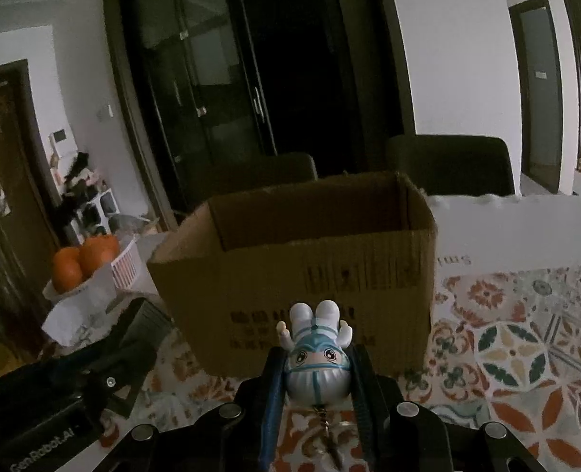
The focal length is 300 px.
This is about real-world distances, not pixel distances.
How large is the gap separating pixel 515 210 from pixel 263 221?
1.629ft

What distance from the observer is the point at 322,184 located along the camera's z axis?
31.5cm

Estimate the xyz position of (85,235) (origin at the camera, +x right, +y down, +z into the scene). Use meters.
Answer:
(-1.428, -0.059, 1.700)

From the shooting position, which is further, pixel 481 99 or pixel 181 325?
pixel 481 99

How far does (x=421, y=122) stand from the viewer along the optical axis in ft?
4.02

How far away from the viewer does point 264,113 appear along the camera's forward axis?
146.5 cm

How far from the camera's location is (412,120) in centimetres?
122.5

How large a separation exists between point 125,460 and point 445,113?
1509 mm

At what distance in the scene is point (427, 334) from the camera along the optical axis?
0.21 m

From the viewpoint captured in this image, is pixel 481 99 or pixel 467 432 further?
pixel 481 99

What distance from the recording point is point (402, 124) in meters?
1.25

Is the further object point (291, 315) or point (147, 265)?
point (147, 265)

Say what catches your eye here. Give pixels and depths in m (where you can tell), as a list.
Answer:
- cardboard box [306,279]: 0.203 m
- patterned cloth [574,346]

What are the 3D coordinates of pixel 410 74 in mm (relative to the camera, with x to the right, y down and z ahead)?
(521, -762, 1131)

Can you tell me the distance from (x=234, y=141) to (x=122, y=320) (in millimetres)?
1561

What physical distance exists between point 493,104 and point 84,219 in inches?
97.14

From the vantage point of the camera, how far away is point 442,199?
22.42 inches

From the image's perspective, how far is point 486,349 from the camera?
0.23 m
